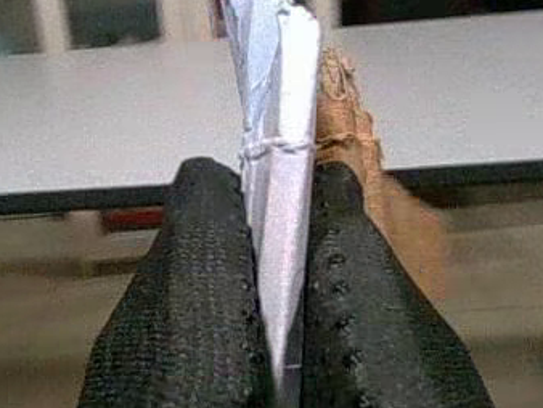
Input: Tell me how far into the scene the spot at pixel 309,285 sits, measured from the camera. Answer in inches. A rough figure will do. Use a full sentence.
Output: From where the picture was taken, the spot at pixel 309,285 is about 3 inches away.
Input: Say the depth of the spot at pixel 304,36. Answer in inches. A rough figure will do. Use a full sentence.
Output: The camera is separated from the spot at pixel 304,36 by 4 inches.
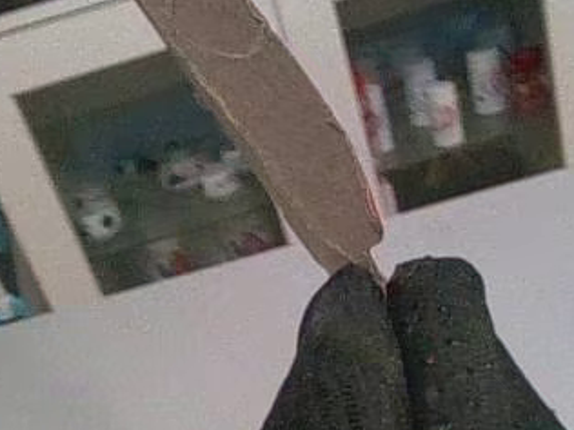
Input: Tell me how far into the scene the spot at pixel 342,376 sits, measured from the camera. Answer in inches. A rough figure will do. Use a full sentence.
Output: From where the picture was taken, the spot at pixel 342,376 is about 3 inches away.
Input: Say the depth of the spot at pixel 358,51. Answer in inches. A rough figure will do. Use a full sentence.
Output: The camera is separated from the spot at pixel 358,51 by 34 inches.
